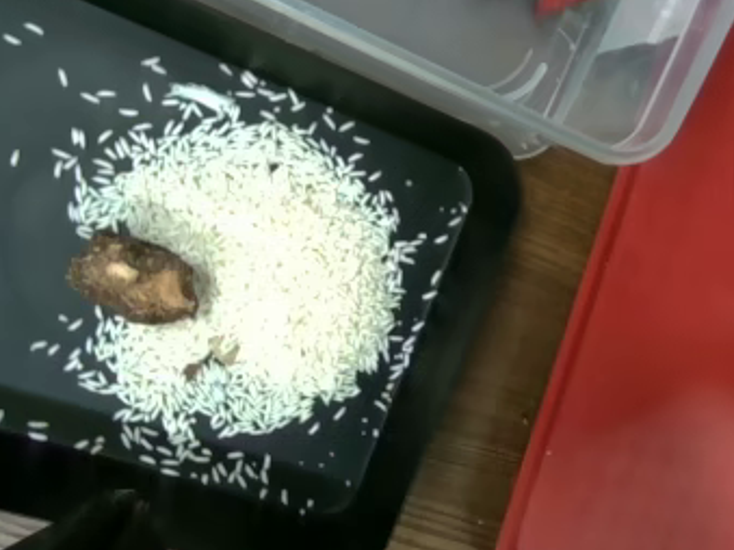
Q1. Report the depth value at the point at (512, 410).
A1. I'd say 320 millimeters.

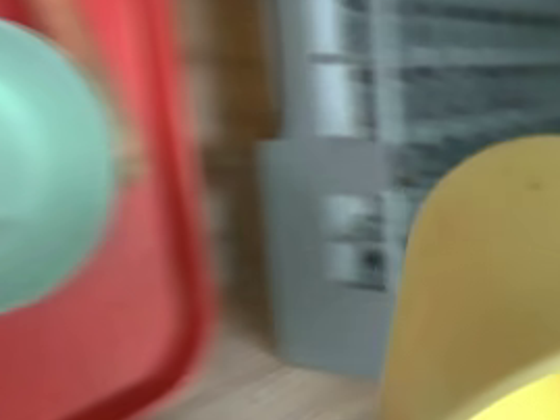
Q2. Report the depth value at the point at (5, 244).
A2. I'd say 332 millimeters.

